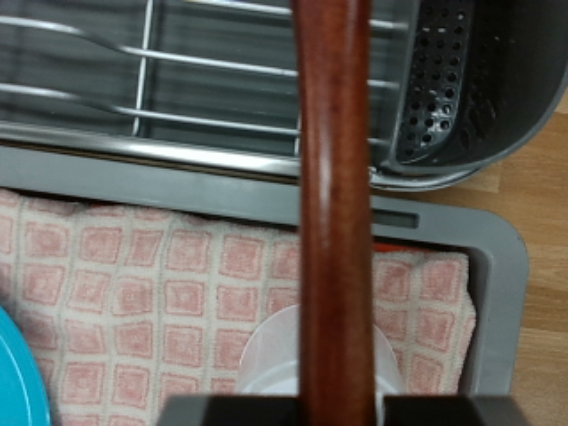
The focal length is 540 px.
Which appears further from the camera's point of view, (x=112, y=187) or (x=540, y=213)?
(x=540, y=213)

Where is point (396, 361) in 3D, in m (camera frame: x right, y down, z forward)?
(0.046, 0.066, 0.241)

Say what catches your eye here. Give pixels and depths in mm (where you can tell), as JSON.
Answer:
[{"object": "wooden spoon", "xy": [334, 196]}, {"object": "mug", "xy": [276, 364], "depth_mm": 176}]

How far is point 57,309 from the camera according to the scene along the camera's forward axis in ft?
0.789

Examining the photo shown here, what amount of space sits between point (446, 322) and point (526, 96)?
0.094 metres

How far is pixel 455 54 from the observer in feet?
0.910

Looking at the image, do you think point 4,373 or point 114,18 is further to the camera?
point 114,18

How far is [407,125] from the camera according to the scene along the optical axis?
0.280 metres

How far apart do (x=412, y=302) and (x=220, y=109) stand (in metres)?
0.148

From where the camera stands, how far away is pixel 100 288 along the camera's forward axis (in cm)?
24.0

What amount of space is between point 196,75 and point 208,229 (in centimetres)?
10.5

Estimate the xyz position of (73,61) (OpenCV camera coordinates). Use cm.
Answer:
(-12.1, -8.3, 30.1)

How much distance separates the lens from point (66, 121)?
0.300 metres

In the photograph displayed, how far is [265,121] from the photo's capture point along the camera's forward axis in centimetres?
29.9

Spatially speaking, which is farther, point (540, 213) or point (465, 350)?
point (540, 213)

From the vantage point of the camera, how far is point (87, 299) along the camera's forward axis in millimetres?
240

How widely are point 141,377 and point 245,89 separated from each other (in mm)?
157

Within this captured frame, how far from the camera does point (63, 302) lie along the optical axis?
0.241 m
